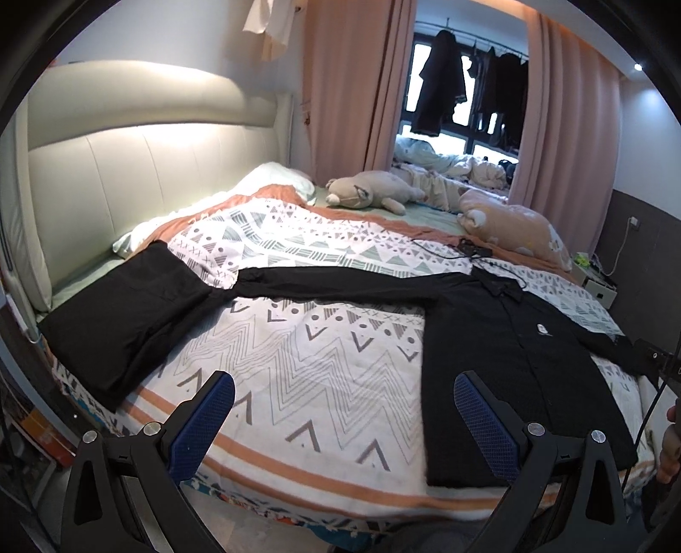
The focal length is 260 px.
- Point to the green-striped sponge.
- not in frame
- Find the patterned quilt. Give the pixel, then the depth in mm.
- <319, 362>, 371 mm
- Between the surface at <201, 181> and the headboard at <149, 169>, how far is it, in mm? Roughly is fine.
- 295 mm
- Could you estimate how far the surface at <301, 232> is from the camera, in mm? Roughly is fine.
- 860 mm
